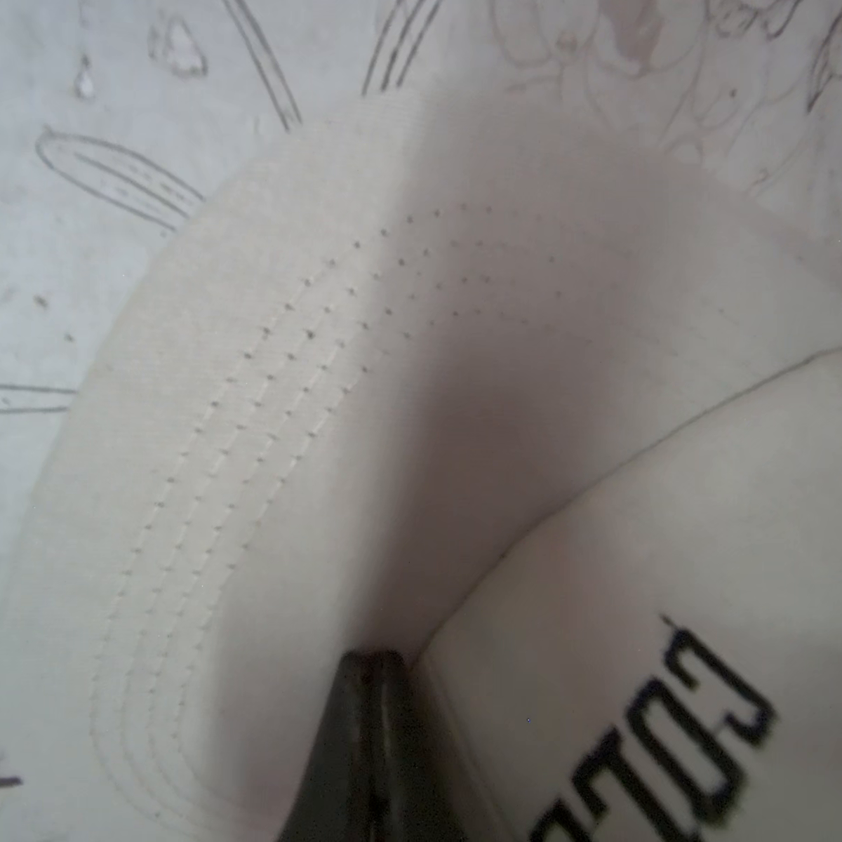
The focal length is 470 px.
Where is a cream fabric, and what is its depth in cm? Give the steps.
Pixel: (298, 387)
Edges: (0, 718), (671, 161)
Size in the image = √((671 − 0)² + (718 − 161)²) = 872 px
Actual size ≈ 16.9 cm
Depth = focal length × actual size / size in the image = 470 × 16.9 / 872 = 9.1 cm
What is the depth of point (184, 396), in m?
0.082
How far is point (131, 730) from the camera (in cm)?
10.0
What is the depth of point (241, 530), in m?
0.091
